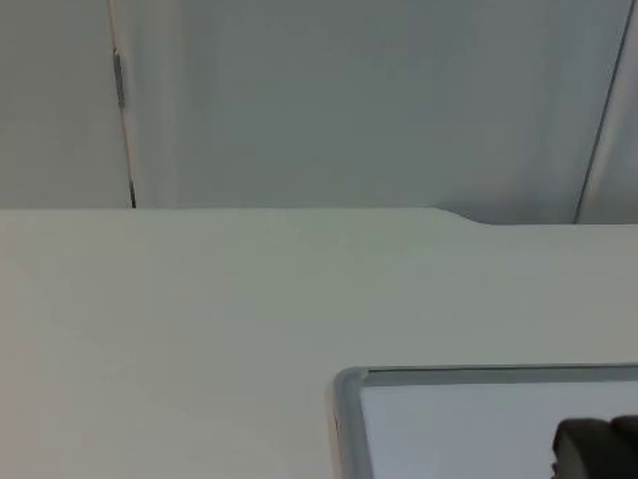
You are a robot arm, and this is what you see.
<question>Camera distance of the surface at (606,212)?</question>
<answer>About 78.2 cm</answer>
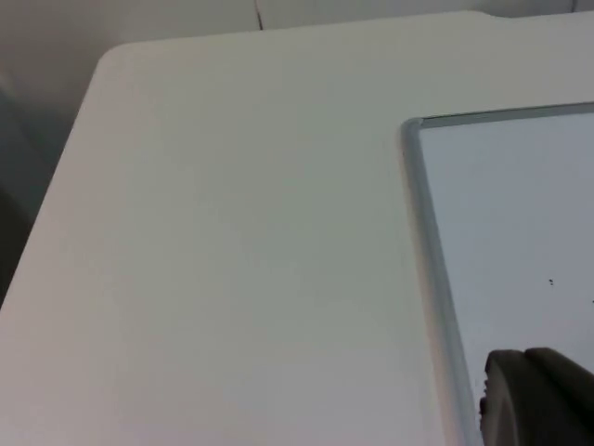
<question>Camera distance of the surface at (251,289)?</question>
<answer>About 47.7 cm</answer>
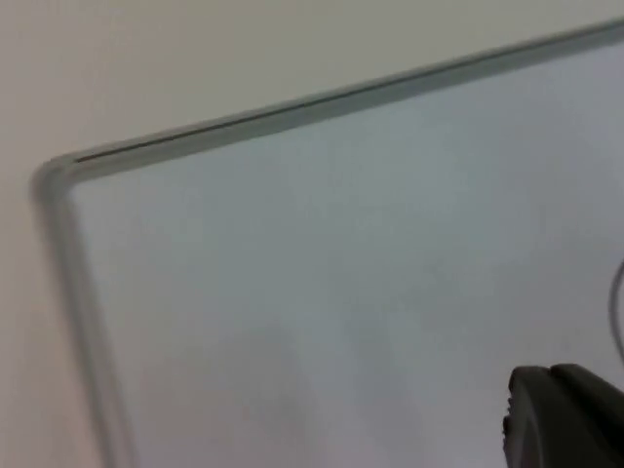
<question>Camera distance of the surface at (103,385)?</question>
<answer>About 26.2 cm</answer>
